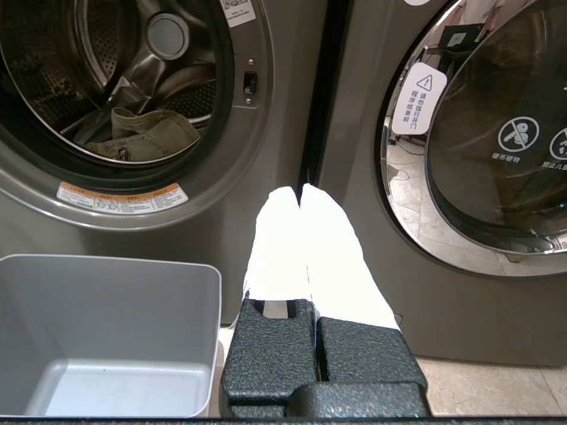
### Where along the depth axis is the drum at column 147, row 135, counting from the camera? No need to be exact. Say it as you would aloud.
Seventy-nine centimetres

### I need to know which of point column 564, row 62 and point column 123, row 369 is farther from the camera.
Point column 123, row 369

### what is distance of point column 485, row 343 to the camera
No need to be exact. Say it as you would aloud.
Eighty-eight centimetres

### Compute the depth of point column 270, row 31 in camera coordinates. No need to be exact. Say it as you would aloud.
Fifty-four centimetres

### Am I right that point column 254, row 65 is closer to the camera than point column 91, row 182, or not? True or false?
True

